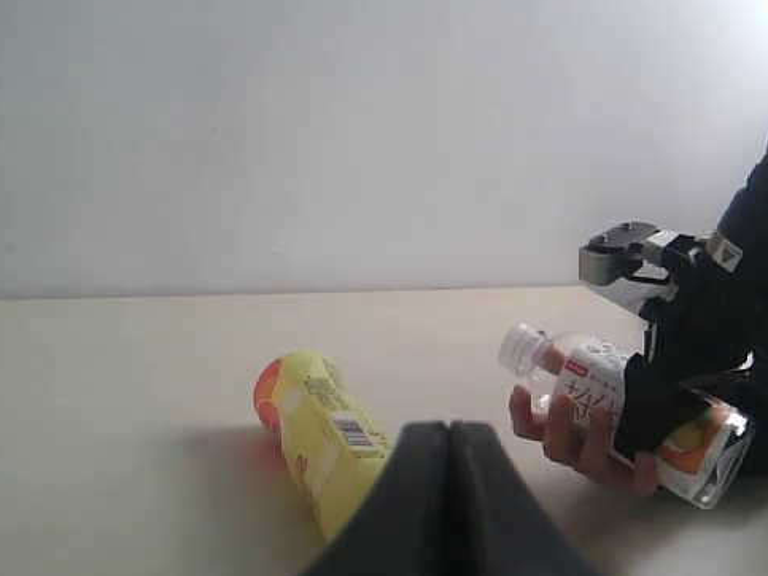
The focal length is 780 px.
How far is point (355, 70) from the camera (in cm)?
77.2
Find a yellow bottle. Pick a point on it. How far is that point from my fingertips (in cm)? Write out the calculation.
Where the fingertips would meet: pixel (457, 478), depth ≈ 12.0 cm
Yellow bottle: pixel (334, 447), depth ≈ 47.3 cm
Forward = object depth - fingertip depth = 47.3 - 12.0 = 35.3 cm
Right of the fingertips ≈ -6.9 cm
Down from the fingertips ≈ 7.5 cm
Total distance = √(forward² + right² + down²) = √(35.3² + (-6.9)² + 7.5²) = 36.7 cm
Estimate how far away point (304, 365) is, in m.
0.55
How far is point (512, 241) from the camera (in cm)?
102.2
